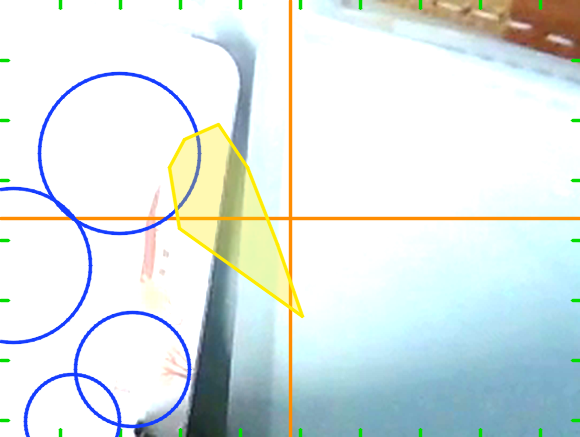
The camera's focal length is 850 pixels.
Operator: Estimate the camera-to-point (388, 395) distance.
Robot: Approximately 7.5 cm.
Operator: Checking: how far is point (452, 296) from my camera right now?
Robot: Approximately 6.9 cm.
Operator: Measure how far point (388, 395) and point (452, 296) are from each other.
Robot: Approximately 1.2 cm.
